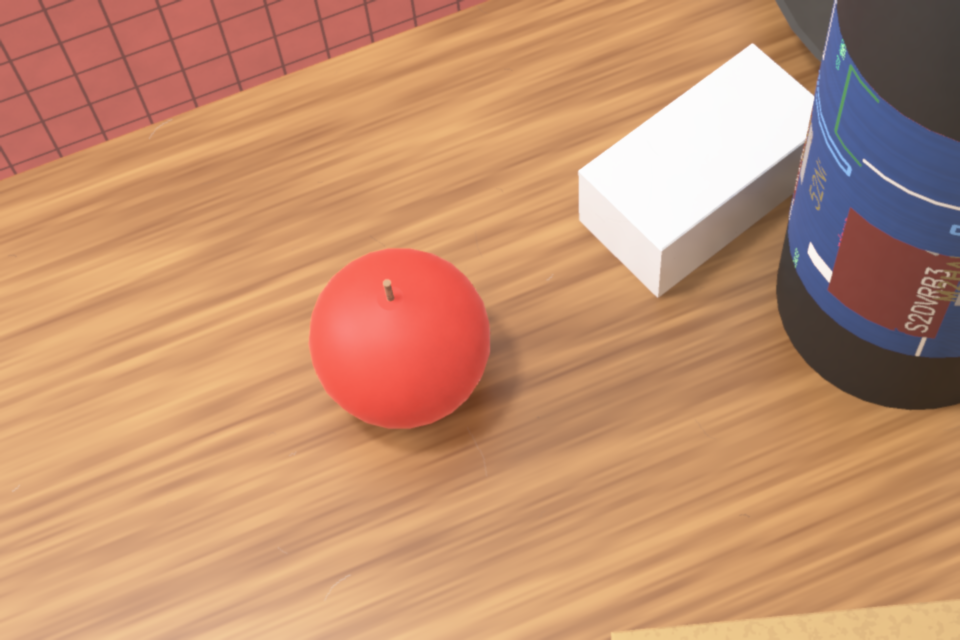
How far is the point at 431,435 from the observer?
1.756ft

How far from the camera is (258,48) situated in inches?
41.30

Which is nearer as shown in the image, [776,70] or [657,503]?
[657,503]

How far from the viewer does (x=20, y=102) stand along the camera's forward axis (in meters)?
1.00

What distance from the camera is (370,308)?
19.58 inches

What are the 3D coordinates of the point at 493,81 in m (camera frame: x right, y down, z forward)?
(0.005, -0.091, 0.602)

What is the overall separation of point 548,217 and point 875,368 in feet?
0.43

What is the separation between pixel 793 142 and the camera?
54.1 centimetres

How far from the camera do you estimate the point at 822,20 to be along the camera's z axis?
0.59 m

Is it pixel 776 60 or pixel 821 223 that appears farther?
pixel 776 60

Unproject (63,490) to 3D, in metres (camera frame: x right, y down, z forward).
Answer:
(-0.141, 0.058, 0.534)

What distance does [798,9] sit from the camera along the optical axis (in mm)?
583

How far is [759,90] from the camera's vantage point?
0.55 metres

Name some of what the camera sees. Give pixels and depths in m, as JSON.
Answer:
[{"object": "block", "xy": [698, 170], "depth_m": 0.538}]

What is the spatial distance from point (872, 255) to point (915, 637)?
11.5cm

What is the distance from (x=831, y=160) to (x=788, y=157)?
0.10 meters

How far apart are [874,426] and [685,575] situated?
8.3cm

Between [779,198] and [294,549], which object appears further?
[779,198]
